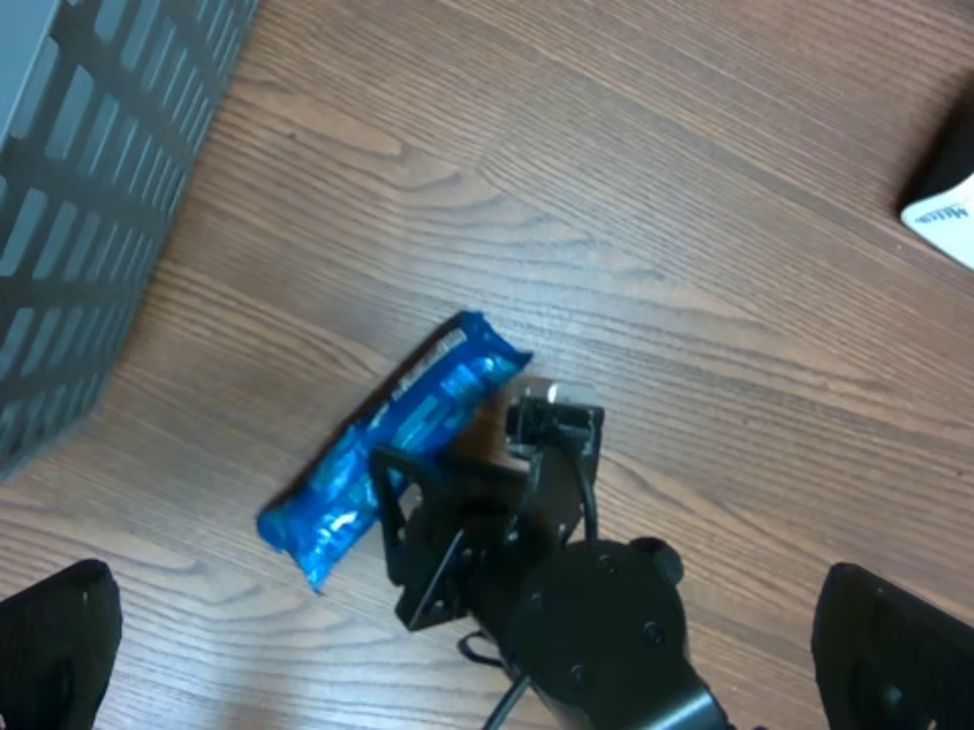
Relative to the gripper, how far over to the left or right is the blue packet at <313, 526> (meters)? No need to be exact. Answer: 0.08 meters to the left
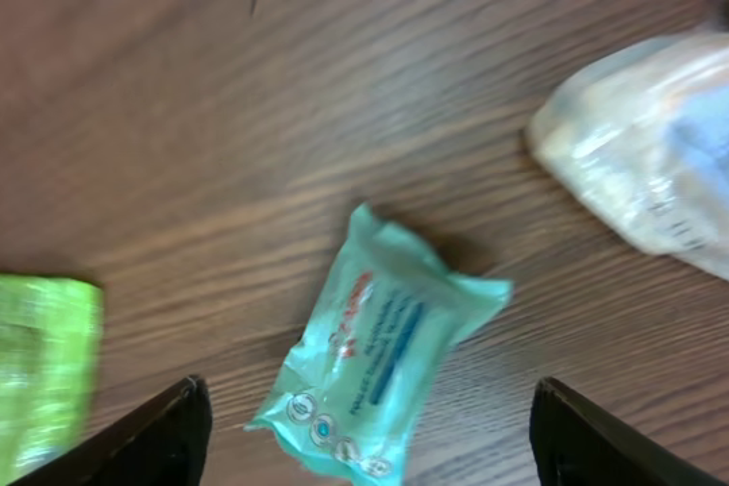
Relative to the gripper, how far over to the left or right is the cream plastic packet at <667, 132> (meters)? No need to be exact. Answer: 0.11 meters to the right
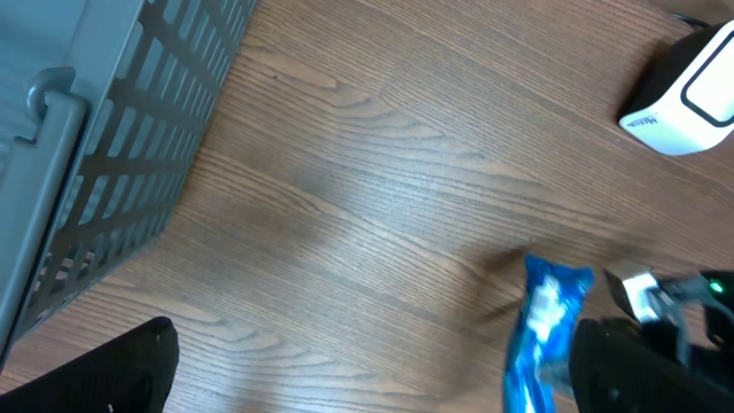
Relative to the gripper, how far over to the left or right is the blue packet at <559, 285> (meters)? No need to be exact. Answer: 0.17 meters to the right
